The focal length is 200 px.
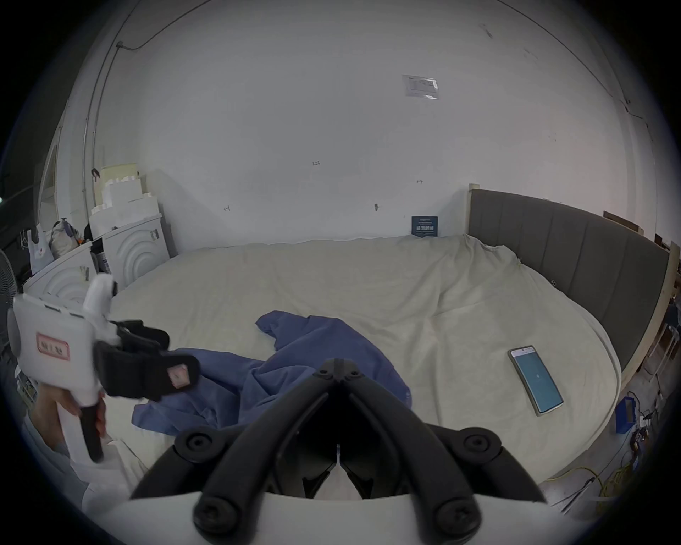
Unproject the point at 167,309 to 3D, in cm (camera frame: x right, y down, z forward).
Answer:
(-60.2, 12.6, 52.4)

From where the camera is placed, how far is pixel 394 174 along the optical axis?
1070 mm

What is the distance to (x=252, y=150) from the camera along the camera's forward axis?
104.3 centimetres

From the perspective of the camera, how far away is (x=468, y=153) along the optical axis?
0.964m

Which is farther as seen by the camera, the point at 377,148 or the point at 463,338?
the point at 377,148

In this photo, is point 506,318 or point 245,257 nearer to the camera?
point 506,318

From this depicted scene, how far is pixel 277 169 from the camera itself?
42.95 inches

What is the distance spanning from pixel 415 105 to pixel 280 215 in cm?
109.8

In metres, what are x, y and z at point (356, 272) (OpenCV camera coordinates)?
(0.055, -0.003, 0.710)

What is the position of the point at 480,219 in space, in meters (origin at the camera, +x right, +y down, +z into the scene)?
(0.768, -0.296, 0.911)

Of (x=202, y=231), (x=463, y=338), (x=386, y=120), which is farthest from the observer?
(x=202, y=231)

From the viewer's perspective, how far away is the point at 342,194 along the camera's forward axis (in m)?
1.138

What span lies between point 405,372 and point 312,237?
3.448 ft

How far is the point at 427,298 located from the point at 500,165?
125.7 cm

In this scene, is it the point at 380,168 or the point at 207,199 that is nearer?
the point at 380,168

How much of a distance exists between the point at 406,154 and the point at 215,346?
1270 mm

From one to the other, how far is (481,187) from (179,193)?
218.2 centimetres

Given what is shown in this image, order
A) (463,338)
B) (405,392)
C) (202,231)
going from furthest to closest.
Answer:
(202,231) → (463,338) → (405,392)

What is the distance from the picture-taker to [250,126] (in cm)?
97.5

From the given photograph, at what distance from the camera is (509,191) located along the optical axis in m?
1.024

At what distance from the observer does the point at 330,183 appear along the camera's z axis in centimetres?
111.5

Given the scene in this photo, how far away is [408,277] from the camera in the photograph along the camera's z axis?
2.096 feet

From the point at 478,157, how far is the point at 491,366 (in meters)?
1.294
